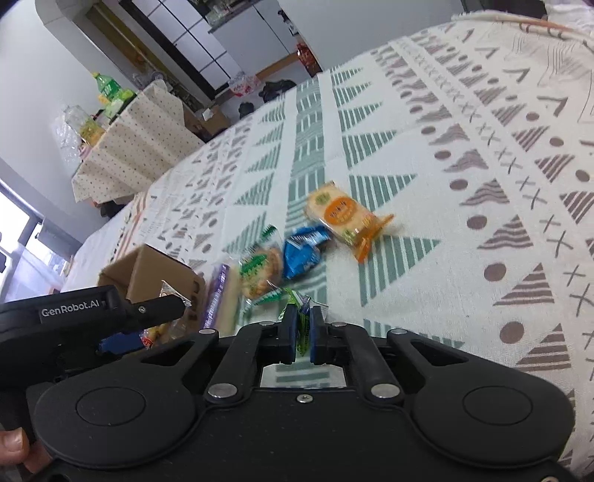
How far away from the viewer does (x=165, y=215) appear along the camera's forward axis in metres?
0.56

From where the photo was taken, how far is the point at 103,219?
1.47m

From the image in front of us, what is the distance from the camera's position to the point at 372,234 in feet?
0.71

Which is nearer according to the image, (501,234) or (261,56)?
(501,234)

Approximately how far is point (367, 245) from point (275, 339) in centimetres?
14.4

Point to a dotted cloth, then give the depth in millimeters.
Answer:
(137,148), 812 millimeters

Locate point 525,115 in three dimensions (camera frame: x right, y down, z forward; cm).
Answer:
(23.4, -13.6, 19.8)

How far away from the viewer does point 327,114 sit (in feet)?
1.33

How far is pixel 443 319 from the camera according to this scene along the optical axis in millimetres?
166

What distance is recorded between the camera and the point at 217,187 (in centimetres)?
48.0

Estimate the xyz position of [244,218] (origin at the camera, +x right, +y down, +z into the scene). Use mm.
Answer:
(-80, -34, 363)

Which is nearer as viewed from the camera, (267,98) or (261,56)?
(267,98)

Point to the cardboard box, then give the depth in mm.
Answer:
(156, 267), 261 mm

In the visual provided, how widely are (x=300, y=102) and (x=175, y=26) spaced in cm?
309.4

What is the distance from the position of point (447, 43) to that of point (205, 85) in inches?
131.35

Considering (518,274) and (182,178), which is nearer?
(518,274)

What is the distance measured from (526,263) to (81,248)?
1.57 meters

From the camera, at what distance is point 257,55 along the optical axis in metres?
2.19

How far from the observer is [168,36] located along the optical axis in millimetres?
2219

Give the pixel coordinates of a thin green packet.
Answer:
(303,326)
